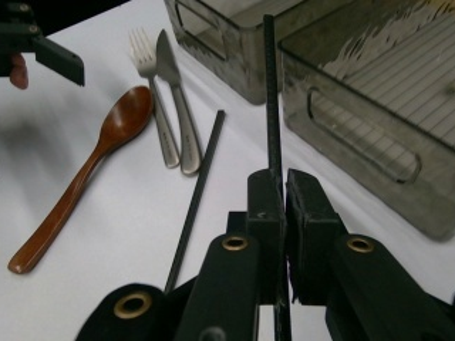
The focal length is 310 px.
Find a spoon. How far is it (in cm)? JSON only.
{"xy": [128, 117], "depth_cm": 27.7}
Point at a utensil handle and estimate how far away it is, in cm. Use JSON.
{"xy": [191, 151], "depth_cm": 25.3}
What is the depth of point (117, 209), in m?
0.24
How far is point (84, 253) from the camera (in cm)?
22.1
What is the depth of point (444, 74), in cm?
27.6
